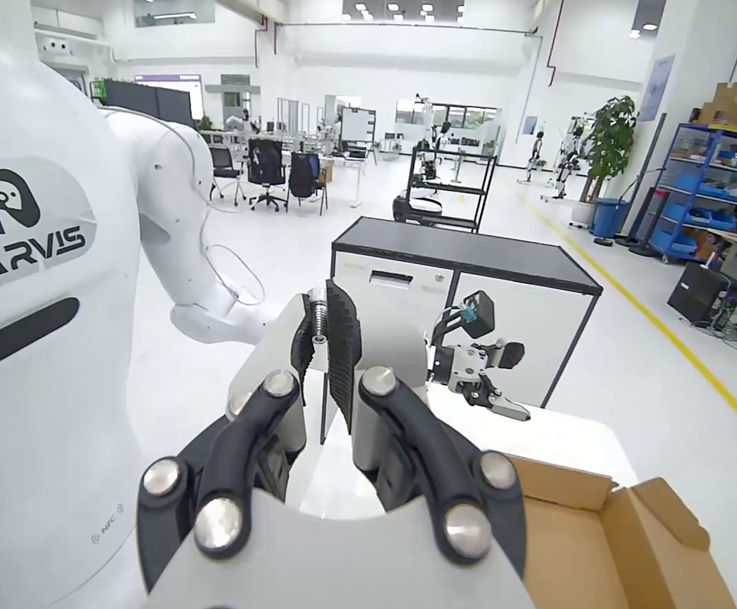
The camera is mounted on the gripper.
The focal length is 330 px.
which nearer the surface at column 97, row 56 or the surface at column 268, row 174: The surface at column 268, row 174
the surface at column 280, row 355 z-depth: 10 cm
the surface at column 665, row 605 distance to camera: 39 cm
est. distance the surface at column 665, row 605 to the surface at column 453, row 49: 708 cm
